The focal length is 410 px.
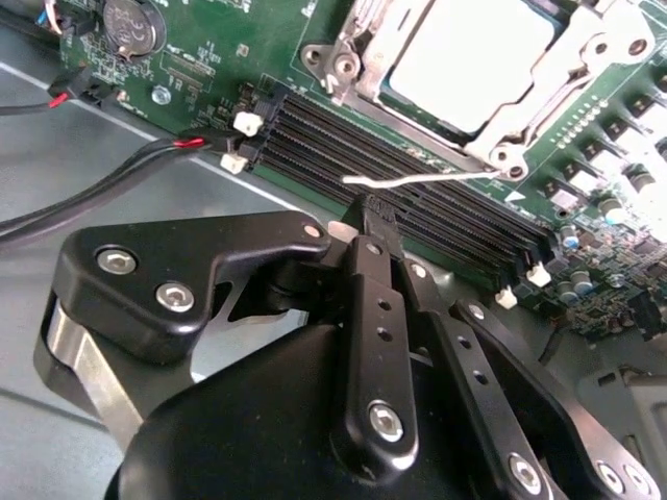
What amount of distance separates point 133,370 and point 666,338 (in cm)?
22.3

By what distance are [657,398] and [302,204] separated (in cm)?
17.6

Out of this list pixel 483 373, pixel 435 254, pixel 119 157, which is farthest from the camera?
pixel 435 254

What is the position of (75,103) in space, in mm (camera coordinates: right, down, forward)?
(-111, -62, 177)

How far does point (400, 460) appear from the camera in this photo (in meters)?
0.06

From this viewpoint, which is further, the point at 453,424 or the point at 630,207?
the point at 630,207

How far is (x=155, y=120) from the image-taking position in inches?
7.30

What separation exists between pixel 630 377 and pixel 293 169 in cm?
18.0

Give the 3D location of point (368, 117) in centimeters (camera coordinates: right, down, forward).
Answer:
(1.4, -5.2, 16.5)

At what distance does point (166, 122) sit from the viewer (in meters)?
0.18

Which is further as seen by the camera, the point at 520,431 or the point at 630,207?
the point at 630,207

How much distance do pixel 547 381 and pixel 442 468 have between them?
0.05m

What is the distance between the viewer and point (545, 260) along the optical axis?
0.597 ft

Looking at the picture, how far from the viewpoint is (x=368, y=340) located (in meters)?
0.08

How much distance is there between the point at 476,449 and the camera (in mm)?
69

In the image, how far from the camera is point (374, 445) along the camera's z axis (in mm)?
60

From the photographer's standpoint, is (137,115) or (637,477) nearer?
(637,477)

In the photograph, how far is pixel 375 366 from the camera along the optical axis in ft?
0.25

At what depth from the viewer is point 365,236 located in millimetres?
128

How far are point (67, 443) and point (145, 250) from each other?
0.06m

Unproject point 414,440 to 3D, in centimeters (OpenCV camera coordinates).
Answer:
(1.3, 3.0, 6.4)

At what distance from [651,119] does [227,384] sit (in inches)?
6.46

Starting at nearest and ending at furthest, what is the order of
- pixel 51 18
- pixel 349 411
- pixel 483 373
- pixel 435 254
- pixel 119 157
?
pixel 349 411, pixel 483 373, pixel 51 18, pixel 119 157, pixel 435 254
